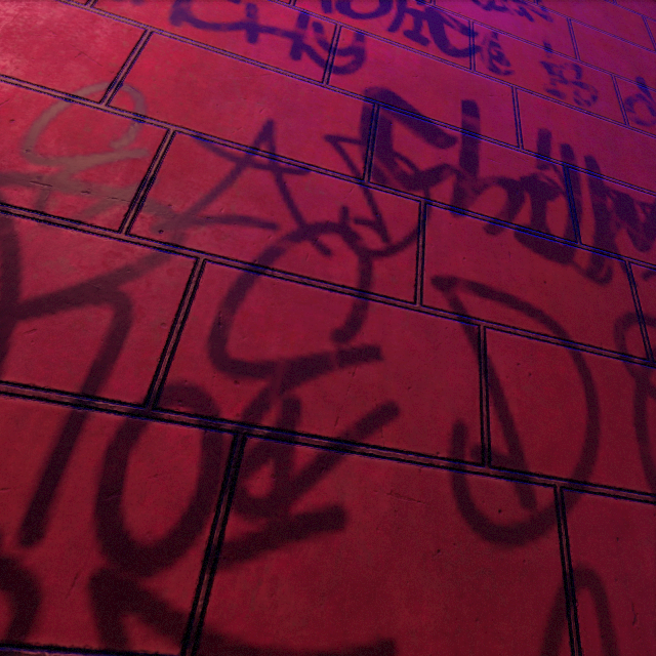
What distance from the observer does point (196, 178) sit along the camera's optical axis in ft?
3.80

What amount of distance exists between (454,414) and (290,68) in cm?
161

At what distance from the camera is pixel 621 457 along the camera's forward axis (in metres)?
1.12

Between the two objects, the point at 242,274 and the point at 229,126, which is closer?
the point at 242,274

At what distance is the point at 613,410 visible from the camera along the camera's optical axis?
3.89 feet

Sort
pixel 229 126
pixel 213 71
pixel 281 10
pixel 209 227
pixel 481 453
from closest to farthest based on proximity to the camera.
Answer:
pixel 481 453
pixel 209 227
pixel 229 126
pixel 213 71
pixel 281 10

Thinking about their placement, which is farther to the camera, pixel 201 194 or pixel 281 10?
pixel 281 10

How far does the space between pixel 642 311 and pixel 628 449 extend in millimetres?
630

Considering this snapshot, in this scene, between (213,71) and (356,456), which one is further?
(213,71)

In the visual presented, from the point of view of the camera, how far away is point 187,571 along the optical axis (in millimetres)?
771

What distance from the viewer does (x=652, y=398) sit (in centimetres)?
125

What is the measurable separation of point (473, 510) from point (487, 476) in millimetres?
113

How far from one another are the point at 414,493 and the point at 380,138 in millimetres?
1391

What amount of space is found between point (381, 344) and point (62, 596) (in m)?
0.99

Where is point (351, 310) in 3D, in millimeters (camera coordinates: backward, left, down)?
(-1105, -78, -60)

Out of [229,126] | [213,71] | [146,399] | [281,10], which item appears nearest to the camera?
[146,399]

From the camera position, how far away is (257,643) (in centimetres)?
75

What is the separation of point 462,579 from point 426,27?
2553 mm

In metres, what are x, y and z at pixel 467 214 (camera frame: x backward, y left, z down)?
(-1.38, -0.59, -0.48)

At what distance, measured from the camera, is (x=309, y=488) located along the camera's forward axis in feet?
2.91

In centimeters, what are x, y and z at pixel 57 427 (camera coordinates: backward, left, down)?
(-82, 67, 25)

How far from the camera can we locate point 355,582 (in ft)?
2.73

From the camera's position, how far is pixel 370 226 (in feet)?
4.10
